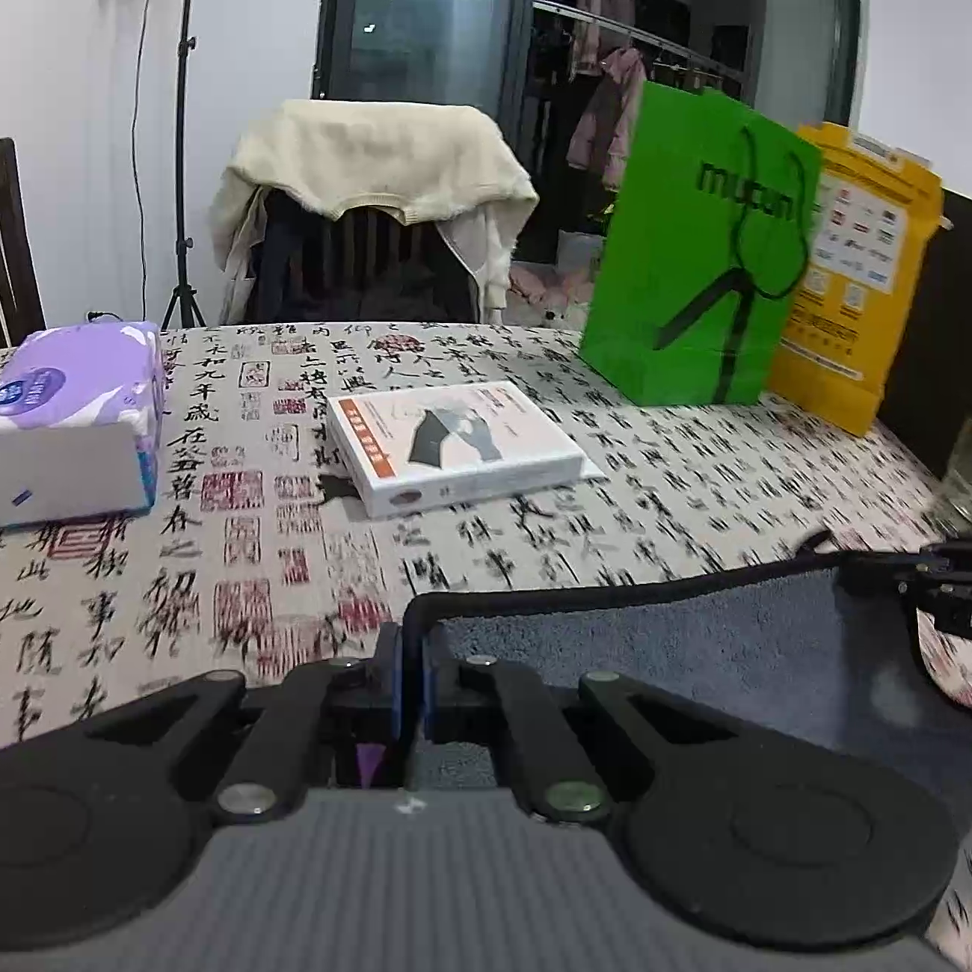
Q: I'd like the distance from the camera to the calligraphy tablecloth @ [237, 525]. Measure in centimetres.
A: 27.3
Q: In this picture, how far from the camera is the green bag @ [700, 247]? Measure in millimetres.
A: 363
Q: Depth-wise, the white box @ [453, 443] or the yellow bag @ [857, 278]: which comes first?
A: white box
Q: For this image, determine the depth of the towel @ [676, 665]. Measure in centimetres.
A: 21.8
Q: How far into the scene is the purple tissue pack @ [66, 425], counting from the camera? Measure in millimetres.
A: 225
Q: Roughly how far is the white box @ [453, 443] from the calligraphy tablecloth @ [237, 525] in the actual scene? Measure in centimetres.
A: 12.5
